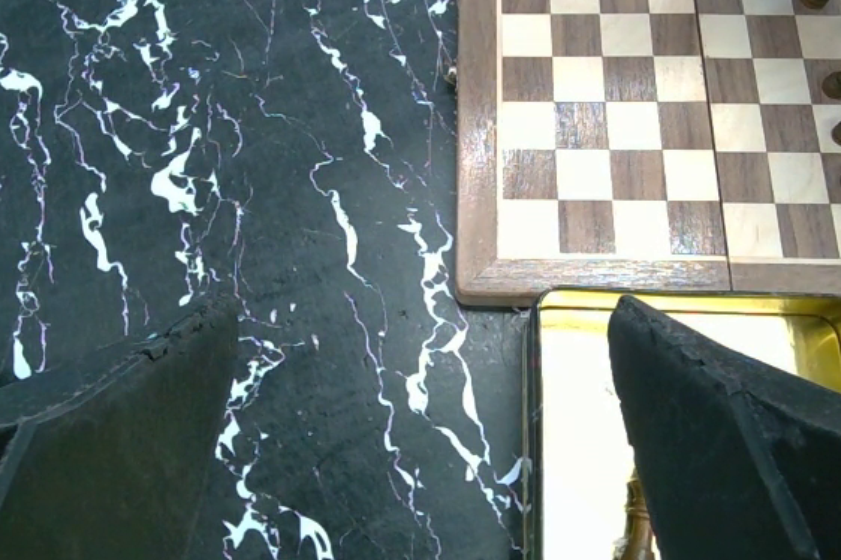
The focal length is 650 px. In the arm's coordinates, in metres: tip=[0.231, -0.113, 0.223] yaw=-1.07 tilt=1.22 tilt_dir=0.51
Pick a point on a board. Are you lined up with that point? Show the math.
Board: pixel (651, 165)
Spot straight below the gripper: (437, 397)
Gap right in the picture ≈ 0.120 m
Gap up in the picture ≈ 0.122 m
Picture right, in the arm's axes = (cos(yaw), sin(yaw)) = (cos(-1.07), sin(-1.07)) = (0.480, -0.877)
Picture up, in the arm's axes = (-sin(yaw), cos(yaw)) = (0.877, 0.480)
Move = gap right * picture right + gap up * picture up = 0.120 * (0.480, -0.877) + 0.122 * (0.877, 0.480) = (0.165, -0.047) m
New position = tip + move = (0.231, -0.113) + (0.165, -0.047) = (0.396, -0.160) m
Length of the move = sqrt(0.165^2 + (-0.047)^2) = 0.172 m
Lined up (within 0.02 m)? 0.172 >= 0.02, so no
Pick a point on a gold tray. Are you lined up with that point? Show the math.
Gold tray: pixel (823, 337)
Spot straight below the gripper: (437, 397)
Gap right in the picture ≈ 0.205 m
Gap up in the picture ≈ 0.028 m
Picture right, in the arm's axes = (cos(yaw), sin(yaw)) = (cos(-1.07), sin(-1.07)) = (0.480, -0.877)
Picture up, in the arm's axes = (-sin(yaw), cos(yaw)) = (0.877, 0.480)
Move = gap right * picture right + gap up * picture up = 0.205 * (0.480, -0.877) + 0.028 * (0.877, 0.480) = (0.123, -0.166) m
New position = tip + move = (0.231, -0.113) + (0.123, -0.166) = (0.354, -0.279) m
Length of the move = sqrt(0.123^2 + (-0.166)^2) = 0.207 m
Lined up (within 0.02 m)? 0.207 >= 0.02, so no
